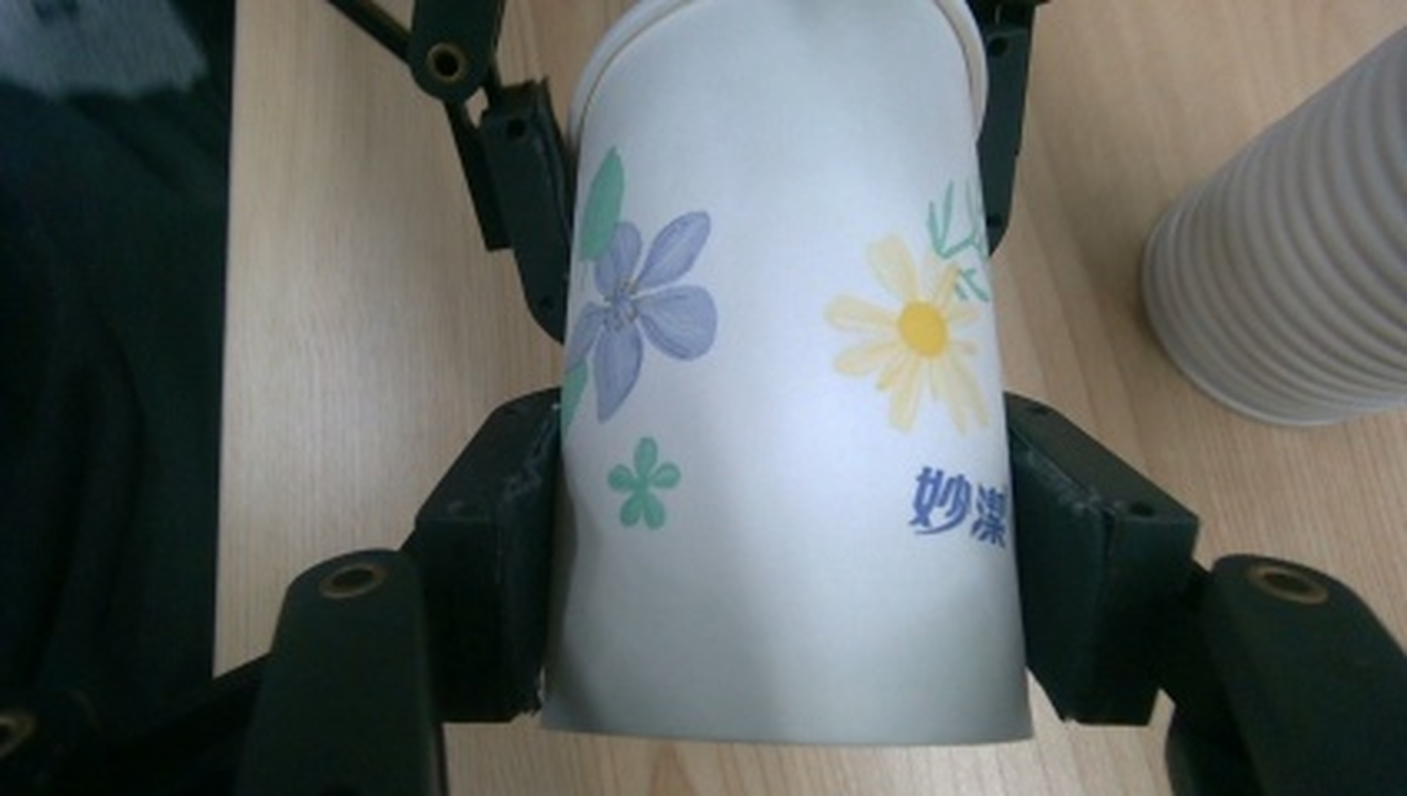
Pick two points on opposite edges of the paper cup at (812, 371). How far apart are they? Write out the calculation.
Physical span ≈ 4.9 cm
Opposite edges: (569, 371), (997, 371)
Span in the image = 997 - 569 = 428 px
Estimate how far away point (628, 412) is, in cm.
7.6
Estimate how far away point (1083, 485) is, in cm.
7.4
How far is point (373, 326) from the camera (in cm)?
19.1
